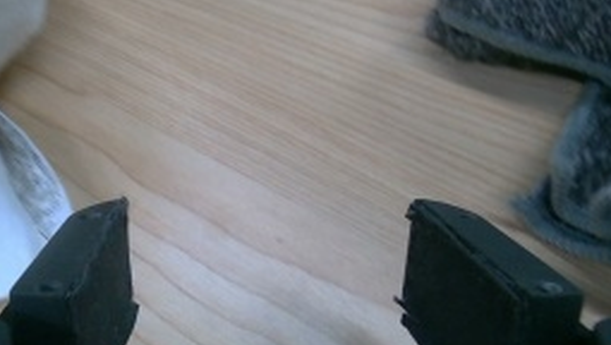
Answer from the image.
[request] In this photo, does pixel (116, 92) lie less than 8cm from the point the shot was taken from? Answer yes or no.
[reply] No.
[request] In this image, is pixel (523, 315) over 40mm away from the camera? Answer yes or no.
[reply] Yes.
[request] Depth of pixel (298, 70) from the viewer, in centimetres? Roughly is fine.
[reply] Roughly 18cm.
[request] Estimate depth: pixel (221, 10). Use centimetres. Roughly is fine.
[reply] Roughly 20cm.
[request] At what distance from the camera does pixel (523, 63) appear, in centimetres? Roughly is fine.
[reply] Roughly 19cm.
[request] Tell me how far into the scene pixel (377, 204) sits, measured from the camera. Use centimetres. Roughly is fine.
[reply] Roughly 16cm.
